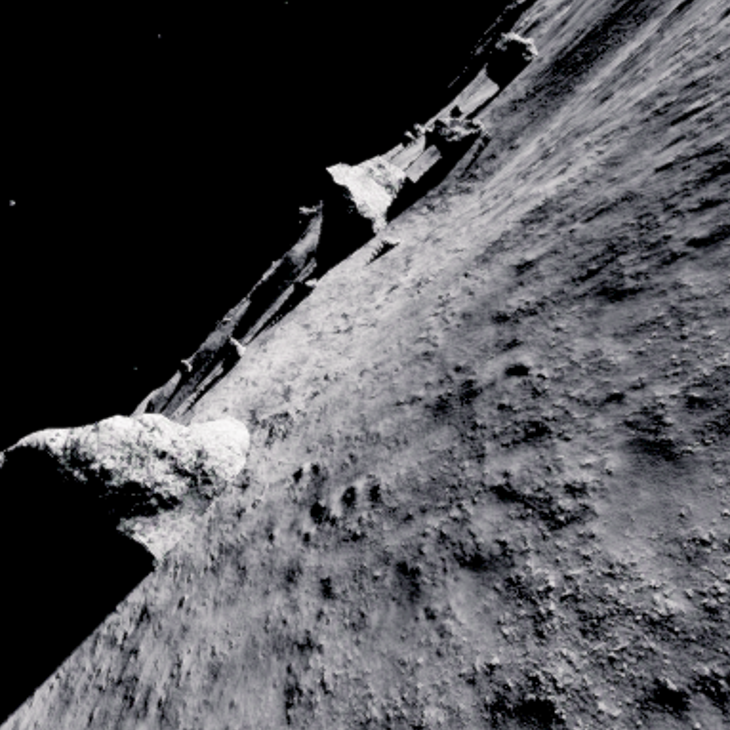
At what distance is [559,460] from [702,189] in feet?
19.0

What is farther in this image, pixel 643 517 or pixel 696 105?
pixel 696 105

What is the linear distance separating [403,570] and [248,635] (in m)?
4.33

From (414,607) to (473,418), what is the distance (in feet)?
12.4

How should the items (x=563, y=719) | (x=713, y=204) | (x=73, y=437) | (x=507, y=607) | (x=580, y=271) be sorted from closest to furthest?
(x=563, y=719) → (x=507, y=607) → (x=713, y=204) → (x=580, y=271) → (x=73, y=437)

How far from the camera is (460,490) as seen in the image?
9.82m

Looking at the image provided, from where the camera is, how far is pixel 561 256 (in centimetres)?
1359

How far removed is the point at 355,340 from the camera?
25208 millimetres

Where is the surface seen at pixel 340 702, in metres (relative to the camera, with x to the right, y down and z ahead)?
(-0.33, 4.60, 8.47)

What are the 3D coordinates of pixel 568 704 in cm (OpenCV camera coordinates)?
(189, 312, 569)

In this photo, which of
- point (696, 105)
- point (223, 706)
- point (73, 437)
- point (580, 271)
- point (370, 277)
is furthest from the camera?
point (370, 277)

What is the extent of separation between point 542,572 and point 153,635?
12168mm

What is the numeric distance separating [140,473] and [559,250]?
1452cm

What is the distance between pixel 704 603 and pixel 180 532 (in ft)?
58.4

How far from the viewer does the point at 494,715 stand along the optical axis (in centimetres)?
627

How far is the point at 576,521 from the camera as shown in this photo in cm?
724

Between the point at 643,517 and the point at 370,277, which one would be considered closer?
the point at 643,517

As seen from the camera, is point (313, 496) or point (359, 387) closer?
point (313, 496)

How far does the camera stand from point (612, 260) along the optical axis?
11317 mm

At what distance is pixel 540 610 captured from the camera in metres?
6.73

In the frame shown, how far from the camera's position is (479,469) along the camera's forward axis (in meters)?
9.81

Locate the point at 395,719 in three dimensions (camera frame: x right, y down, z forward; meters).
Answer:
(0.37, 4.22, 7.39)

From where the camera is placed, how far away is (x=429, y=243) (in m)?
36.2
